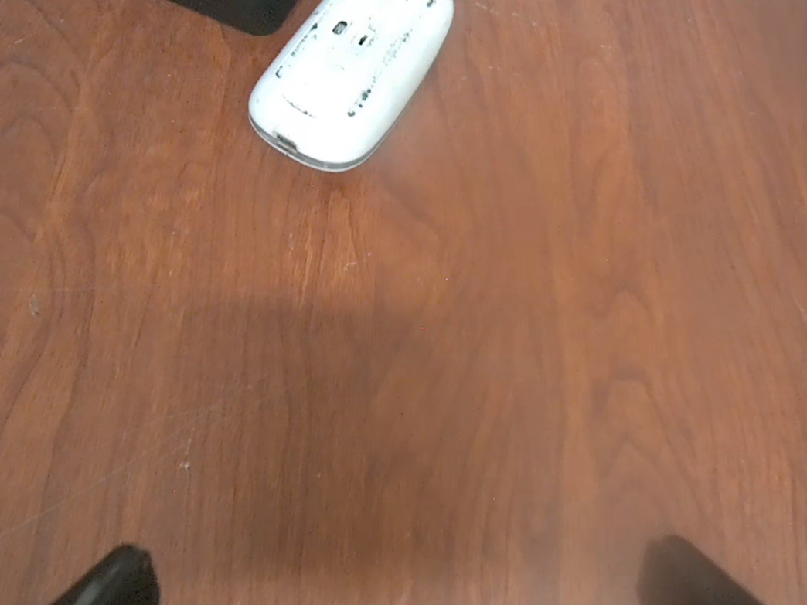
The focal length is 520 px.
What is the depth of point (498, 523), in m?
0.184
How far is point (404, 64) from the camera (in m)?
0.221
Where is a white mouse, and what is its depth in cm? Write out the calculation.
Location: (353, 58)
Edges: (303, 22), (409, 101)
Size in pixels = sqrt((409 - 303)^2 + (101 - 22)^2) = 132 px
Real size ≈ 5.6 cm
Distance from the camera = focal length * real size / size in pixels = 520 * 5.6 / 132 = 22.1 cm
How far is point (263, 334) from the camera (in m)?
0.205
